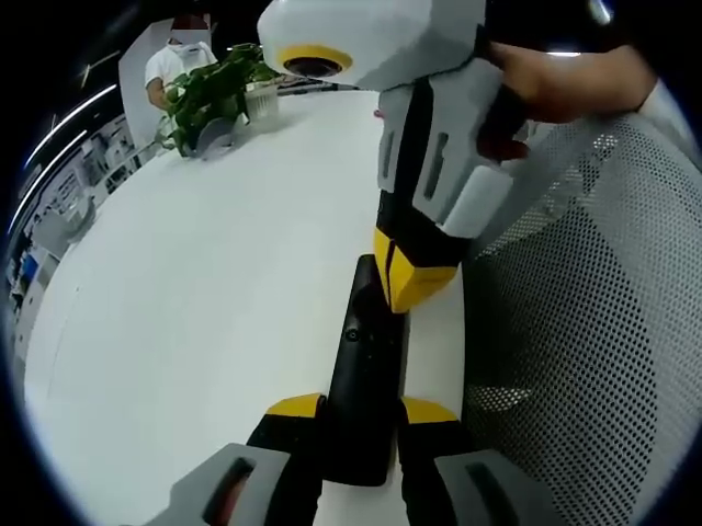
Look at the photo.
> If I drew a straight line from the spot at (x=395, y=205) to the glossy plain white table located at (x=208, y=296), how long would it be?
Roughly 0.165 metres
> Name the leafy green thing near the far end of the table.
A plant
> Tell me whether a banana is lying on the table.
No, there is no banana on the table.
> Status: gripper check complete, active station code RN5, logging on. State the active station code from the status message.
RN5
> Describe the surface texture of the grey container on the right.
Perforated with small holes
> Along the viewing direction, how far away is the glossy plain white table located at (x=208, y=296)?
Roughly 0.166 metres
